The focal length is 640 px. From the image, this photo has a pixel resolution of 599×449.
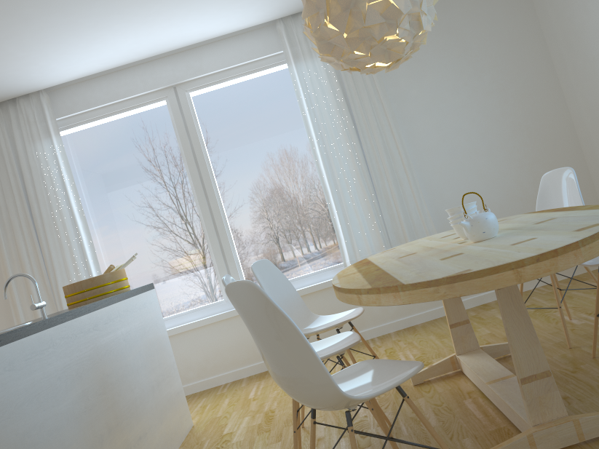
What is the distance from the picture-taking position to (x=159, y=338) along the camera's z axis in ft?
13.3

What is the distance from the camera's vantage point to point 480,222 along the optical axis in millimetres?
2662

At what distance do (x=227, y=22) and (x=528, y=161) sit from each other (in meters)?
2.67

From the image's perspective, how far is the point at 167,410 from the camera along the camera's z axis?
381 cm

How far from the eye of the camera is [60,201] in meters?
5.23

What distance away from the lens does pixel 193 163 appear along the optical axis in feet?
17.5

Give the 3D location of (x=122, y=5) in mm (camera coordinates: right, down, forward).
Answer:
(-1133, -1402, 4076)

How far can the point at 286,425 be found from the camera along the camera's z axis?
11.8ft

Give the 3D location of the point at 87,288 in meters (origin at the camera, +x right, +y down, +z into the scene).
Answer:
(-1.24, 0.37, 3.84)

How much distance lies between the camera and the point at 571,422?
7.37 feet

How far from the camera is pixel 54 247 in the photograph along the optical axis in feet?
17.2

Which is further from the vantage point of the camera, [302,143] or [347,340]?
[302,143]

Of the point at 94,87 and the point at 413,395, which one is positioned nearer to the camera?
the point at 413,395

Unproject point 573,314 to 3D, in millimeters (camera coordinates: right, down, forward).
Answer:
(1712, 557, 4017)

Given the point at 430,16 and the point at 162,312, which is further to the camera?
the point at 162,312

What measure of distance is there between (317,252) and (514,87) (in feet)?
6.95

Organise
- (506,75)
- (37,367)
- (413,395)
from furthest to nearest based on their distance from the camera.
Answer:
(506,75), (413,395), (37,367)

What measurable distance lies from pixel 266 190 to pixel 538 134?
90.1 inches

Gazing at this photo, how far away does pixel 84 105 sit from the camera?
17.5ft

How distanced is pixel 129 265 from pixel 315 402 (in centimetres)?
374

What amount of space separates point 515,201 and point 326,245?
1.59 m

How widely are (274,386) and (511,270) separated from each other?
3048 mm

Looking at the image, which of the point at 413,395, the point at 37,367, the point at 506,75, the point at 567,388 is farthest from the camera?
the point at 506,75
